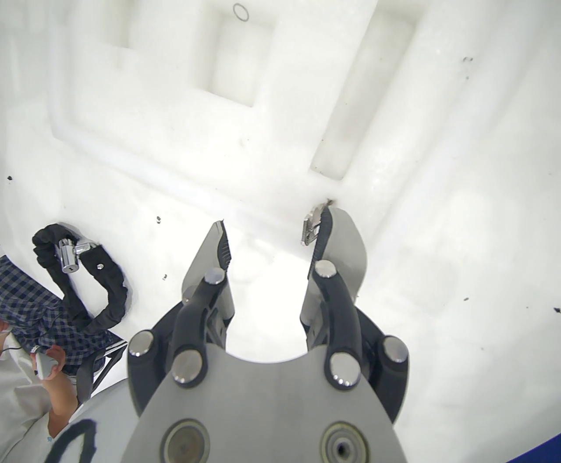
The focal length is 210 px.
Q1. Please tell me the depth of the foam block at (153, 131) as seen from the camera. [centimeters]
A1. The foam block at (153, 131) sits about 17.0 centimeters away.

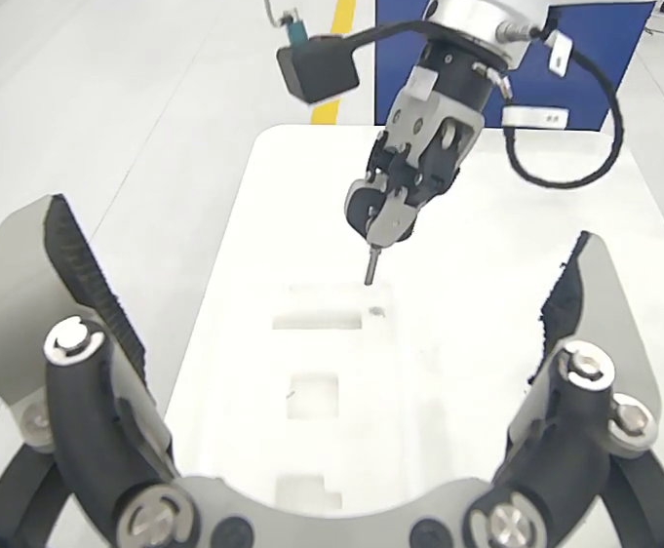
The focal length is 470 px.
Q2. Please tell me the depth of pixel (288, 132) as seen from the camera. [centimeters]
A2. Pixel (288, 132) sits about 77.0 centimeters away.

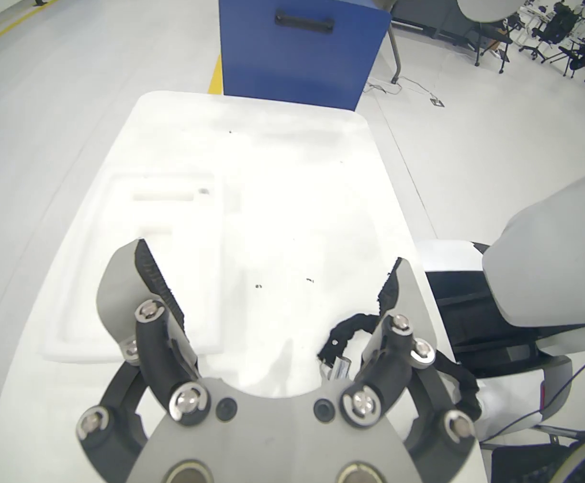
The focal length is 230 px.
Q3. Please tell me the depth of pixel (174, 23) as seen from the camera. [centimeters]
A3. Pixel (174, 23) sits about 219.4 centimeters away.

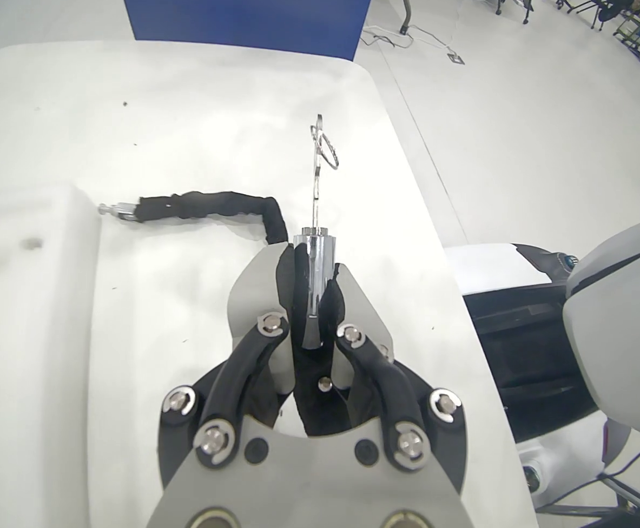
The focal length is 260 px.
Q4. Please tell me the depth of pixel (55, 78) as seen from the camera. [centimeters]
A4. Pixel (55, 78) sits about 30.2 centimeters away.

